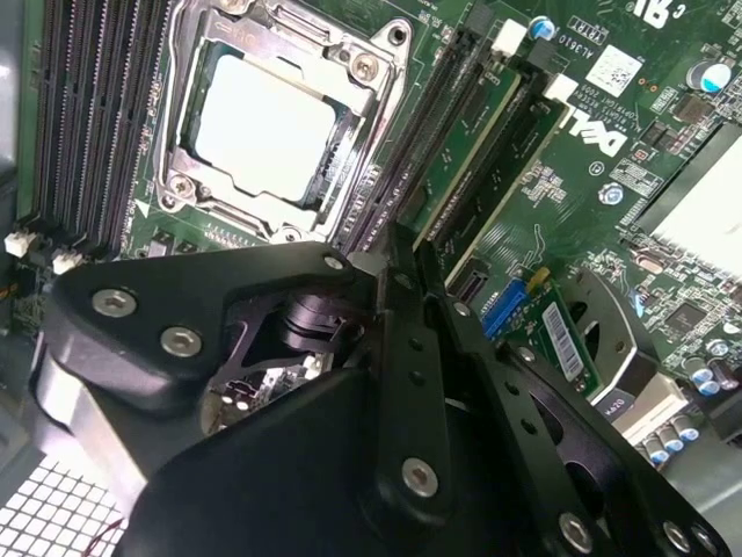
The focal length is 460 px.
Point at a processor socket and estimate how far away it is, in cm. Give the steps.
Location: (284, 101)
Edges: (166, 102), (382, 138)
Apparent size = √((382 - 166)² + (138 - 102)²) = 219 px
Actual size ≈ 7.7 cm
Depth = focal length × actual size / apparent size = 460 × 7.7 / 219 = 16.2 cm
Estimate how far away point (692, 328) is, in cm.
18.9
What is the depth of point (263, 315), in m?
0.101
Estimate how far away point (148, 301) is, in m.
0.075
